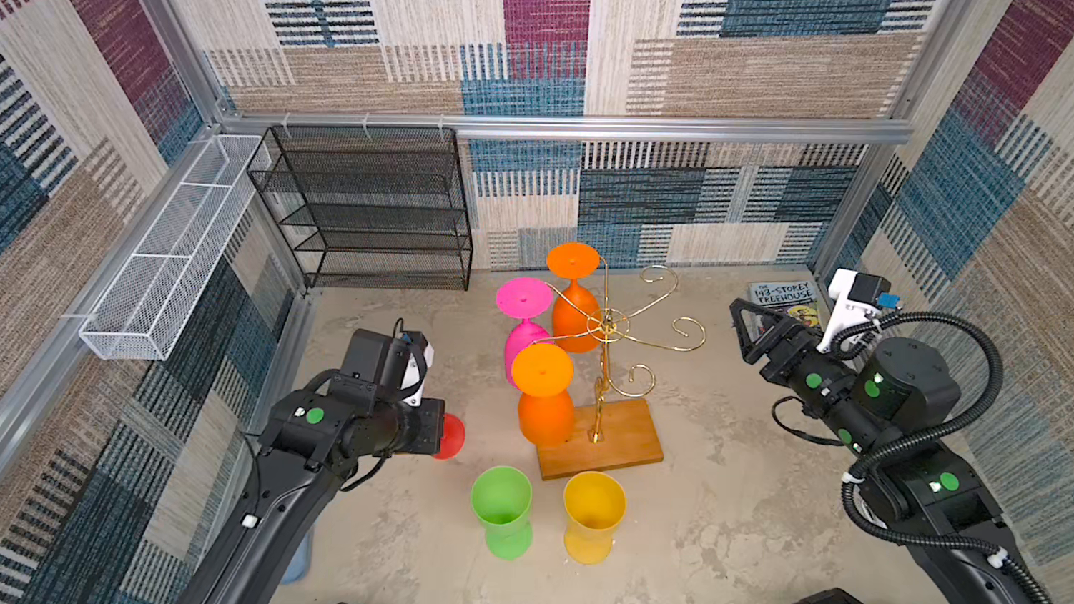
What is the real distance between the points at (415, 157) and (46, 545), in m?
0.781
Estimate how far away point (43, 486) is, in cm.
61.9
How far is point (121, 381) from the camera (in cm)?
73.8
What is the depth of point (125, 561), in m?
0.739
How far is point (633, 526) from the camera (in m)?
0.882
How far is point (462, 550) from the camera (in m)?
0.855
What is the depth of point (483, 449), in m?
0.950
